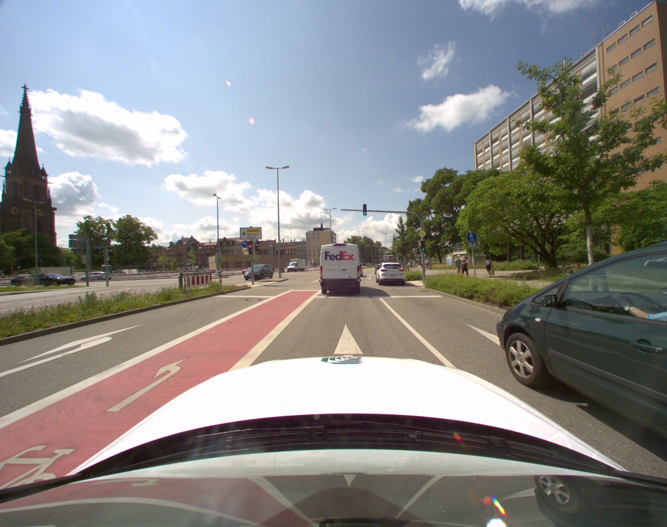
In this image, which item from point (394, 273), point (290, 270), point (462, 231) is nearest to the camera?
point (394, 273)

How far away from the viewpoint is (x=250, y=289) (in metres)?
15.9

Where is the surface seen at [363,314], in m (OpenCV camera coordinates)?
(0.77, 1.58, 7.63)

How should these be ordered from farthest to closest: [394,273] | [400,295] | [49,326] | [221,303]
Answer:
[394,273]
[400,295]
[221,303]
[49,326]

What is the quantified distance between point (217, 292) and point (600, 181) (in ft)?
47.6

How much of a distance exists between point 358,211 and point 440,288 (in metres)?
8.85

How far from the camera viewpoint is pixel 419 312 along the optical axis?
7.80m

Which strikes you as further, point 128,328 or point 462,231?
point 462,231

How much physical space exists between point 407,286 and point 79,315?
50.6 ft

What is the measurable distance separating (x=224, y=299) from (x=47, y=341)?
19.6 feet

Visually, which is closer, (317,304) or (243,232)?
(317,304)

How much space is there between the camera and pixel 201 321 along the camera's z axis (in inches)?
266

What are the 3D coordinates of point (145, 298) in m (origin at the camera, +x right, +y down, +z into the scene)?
(-6.95, 1.28, 8.97)

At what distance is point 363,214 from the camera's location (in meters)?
18.7

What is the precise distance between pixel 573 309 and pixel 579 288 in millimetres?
215

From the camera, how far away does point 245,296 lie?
482 inches

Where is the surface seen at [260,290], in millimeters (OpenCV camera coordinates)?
(-4691, 1701, 15071)

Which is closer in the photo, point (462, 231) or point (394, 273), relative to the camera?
point (394, 273)

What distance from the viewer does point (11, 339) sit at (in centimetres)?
495

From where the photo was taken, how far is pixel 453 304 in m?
8.89

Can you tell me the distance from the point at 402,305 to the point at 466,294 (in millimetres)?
2955

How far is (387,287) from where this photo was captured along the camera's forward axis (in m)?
16.5

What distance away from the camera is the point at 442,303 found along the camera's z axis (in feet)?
30.2
